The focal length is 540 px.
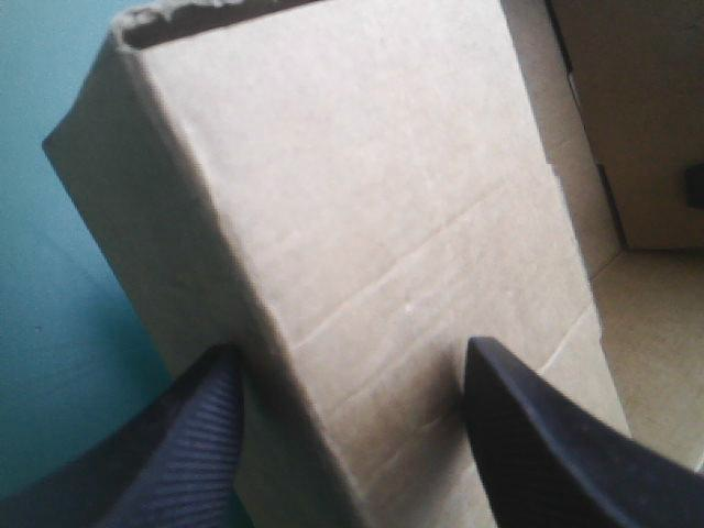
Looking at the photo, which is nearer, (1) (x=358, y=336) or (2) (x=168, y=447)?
(2) (x=168, y=447)

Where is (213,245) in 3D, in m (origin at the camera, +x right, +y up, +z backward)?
(-0.025, -0.002, -0.100)

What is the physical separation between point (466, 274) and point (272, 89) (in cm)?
6.9

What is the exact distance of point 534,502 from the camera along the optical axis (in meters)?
0.08

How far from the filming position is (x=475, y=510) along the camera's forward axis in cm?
13.5

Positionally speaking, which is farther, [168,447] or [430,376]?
[430,376]

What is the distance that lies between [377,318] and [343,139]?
0.04 metres

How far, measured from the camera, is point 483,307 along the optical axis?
14.4cm

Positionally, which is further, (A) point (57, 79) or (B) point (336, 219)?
(A) point (57, 79)

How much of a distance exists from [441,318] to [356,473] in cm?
4.1

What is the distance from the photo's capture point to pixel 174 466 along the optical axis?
0.261 feet

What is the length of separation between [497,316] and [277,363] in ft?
0.23

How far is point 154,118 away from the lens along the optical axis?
0.302ft

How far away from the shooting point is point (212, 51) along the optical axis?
3.82 inches

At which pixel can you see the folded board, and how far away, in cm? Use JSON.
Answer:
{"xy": [362, 221], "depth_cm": 11.7}

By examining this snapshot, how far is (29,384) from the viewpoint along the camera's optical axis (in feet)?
0.91

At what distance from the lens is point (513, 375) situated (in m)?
0.10

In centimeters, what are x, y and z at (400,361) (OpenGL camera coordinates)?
(1.2, -2.8, -12.2)
